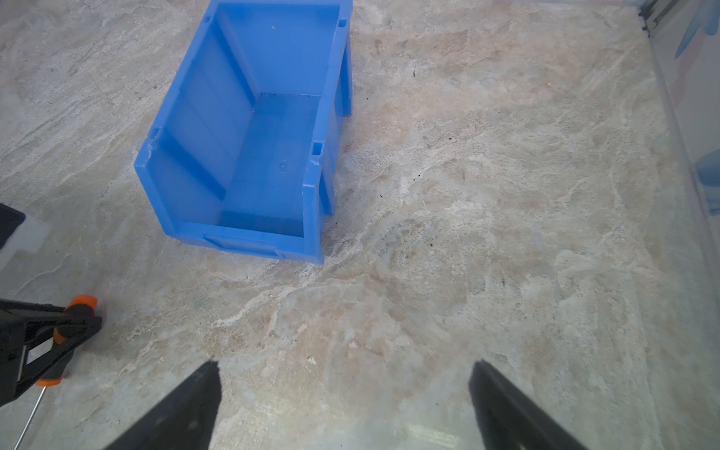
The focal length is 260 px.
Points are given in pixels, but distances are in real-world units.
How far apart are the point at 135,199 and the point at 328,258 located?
0.260 meters

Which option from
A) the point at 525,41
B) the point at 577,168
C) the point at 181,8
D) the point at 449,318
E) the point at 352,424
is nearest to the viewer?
the point at 352,424

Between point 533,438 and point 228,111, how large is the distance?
358 millimetres

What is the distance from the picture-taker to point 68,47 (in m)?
0.425

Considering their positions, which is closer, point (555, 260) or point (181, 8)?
point (555, 260)

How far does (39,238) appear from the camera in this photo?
0.309m

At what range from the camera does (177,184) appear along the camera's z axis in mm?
242

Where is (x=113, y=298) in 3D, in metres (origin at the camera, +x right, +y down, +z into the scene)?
(-0.275, 0.077, 0.282)

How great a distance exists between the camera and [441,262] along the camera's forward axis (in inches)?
11.28

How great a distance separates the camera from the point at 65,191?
0.330 m

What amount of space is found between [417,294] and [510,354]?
0.098 metres

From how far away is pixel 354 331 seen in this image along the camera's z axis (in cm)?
26.5

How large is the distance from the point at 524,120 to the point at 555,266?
0.175 meters

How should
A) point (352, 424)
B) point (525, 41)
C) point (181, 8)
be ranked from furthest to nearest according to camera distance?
point (181, 8) > point (525, 41) > point (352, 424)

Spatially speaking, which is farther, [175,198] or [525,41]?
[525,41]

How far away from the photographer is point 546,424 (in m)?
0.067

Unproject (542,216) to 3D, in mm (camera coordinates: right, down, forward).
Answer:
(200, -9, 301)

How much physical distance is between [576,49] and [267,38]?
0.415 m

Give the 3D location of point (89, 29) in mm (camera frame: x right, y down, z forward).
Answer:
(-475, -321, 438)

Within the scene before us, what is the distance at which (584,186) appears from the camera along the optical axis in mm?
312

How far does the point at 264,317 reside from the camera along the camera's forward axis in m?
0.272

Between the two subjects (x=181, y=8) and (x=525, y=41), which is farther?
(x=181, y=8)

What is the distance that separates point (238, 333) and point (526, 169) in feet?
1.199
